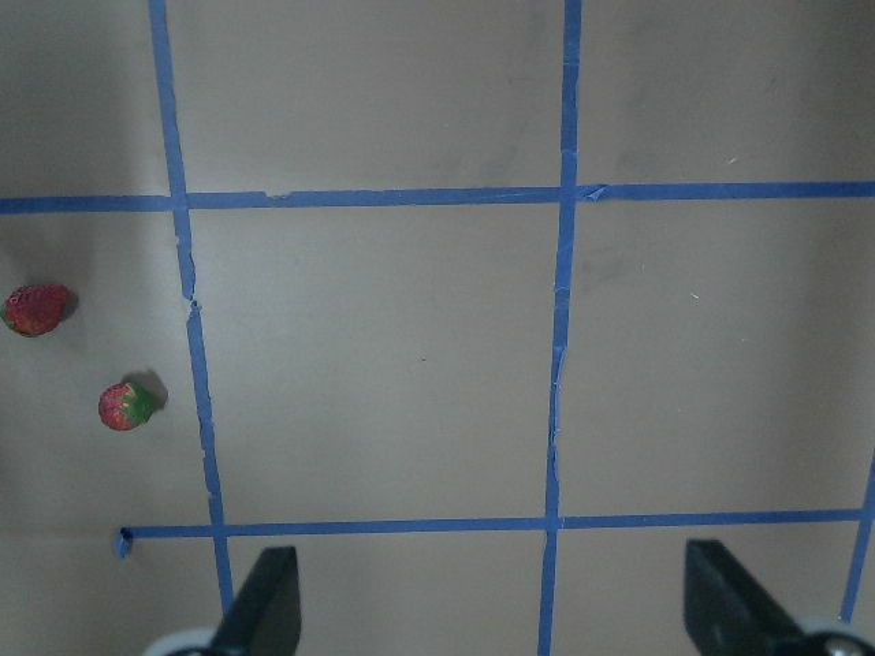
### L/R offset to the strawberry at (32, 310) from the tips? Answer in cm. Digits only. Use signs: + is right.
-26.2

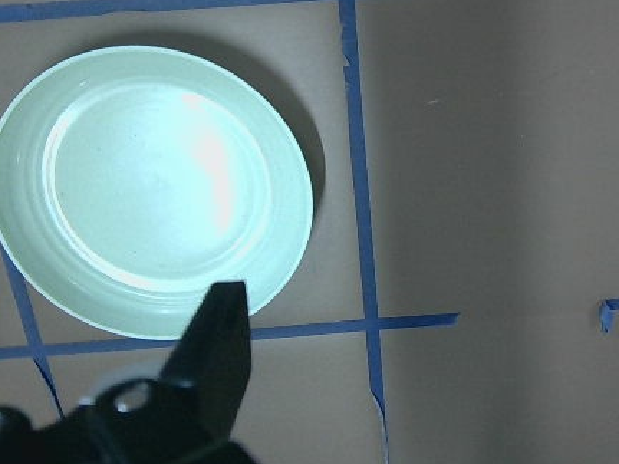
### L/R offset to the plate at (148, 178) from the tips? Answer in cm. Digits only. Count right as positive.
-17.8

